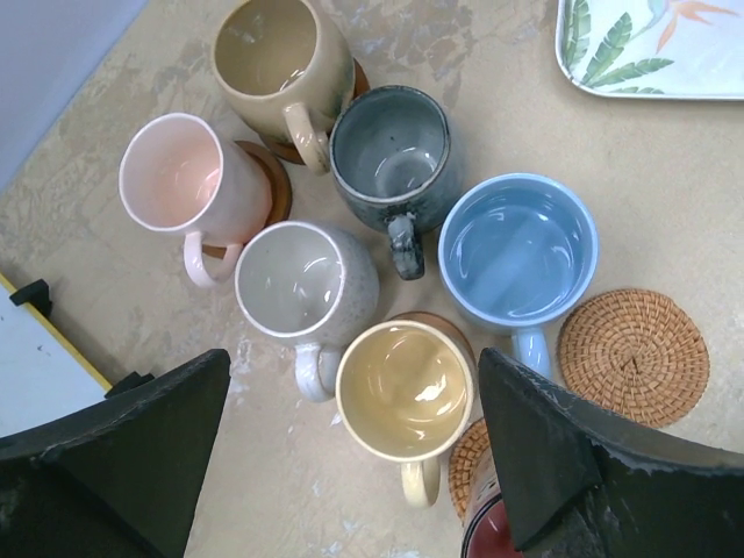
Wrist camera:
left or right from the gripper to the leaf-patterned white rectangular tray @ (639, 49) ... Right.
the grey mug left or right of hand ... Right.
required lateral move for the woven coaster @ (631, 351) ... Right.
end effector approach distance the woven coaster @ (631, 351) ... 97 mm.
the grey mug depth along approach from the jaw tips ... 236 mm.
